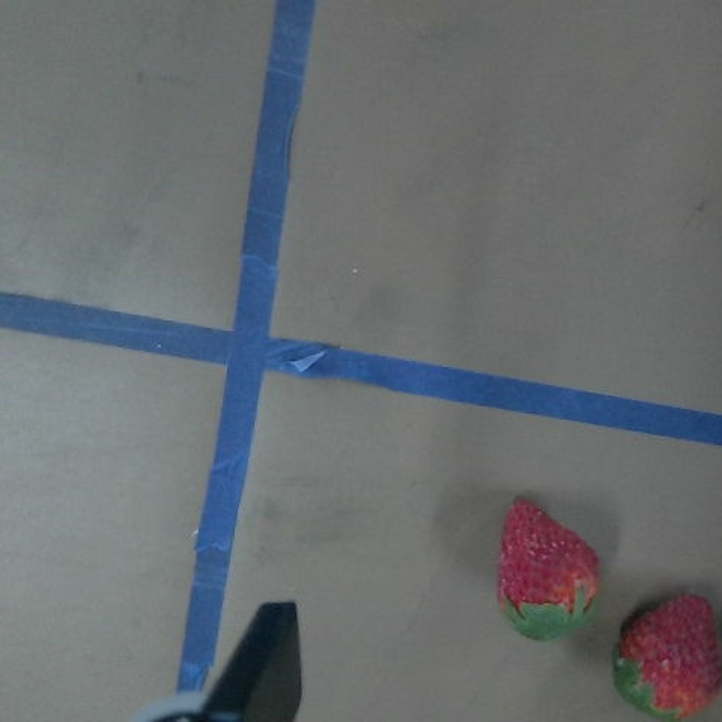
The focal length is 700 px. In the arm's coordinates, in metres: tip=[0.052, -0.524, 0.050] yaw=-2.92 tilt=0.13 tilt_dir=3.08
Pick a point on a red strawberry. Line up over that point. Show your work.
Red strawberry: at (546, 564)
Where the gripper would land: (470, 523)
Gap right in the image ≈ 0.018 m
Gap up in the image ≈ -0.004 m
Image right, in the arm's axes = (cos(yaw), sin(yaw)) = (cos(-2.92), sin(-2.92)) = (-0.976, -0.220)
Image up, in the arm's axes = (-sin(yaw), cos(yaw)) = (0.220, -0.976)
Move = gap right * image right + gap up * image up = 0.018 * (-0.976, -0.220) + (-0.004) * (0.220, -0.976) = (-0.018, 0.000) m
New position = tip + move = (0.052, -0.524) + (-0.018, 0.000) = (0.034, -0.524) m
Length of the move = sqrt((-0.018)^2 + 0.000^2) = 0.018 m
Lined up to begin with (within 0.02 m)? 0.018 < 0.02, so yes
